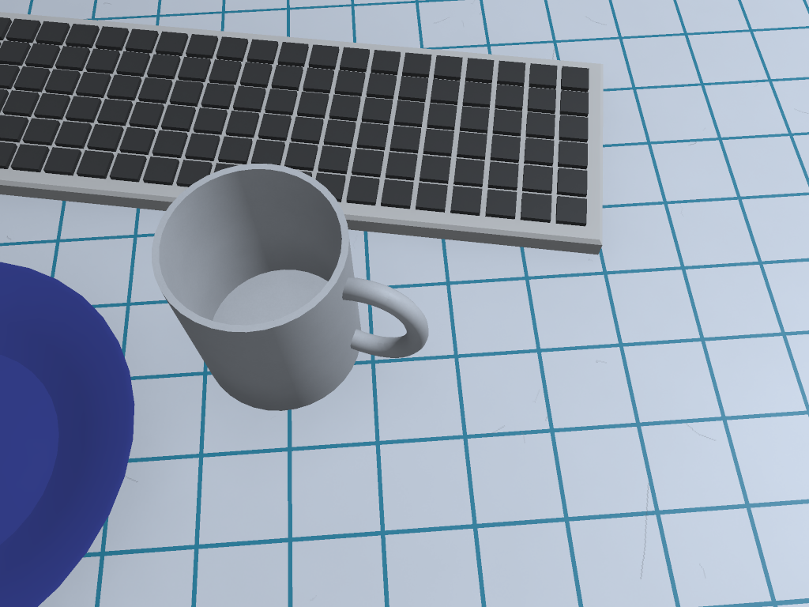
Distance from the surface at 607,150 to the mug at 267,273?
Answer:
~21.1 cm
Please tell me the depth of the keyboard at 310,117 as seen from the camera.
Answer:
~44.8 cm
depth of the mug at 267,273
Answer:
~41.2 cm
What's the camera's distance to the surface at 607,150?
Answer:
~45.3 cm
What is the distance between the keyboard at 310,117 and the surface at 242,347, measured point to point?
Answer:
~18.6 cm
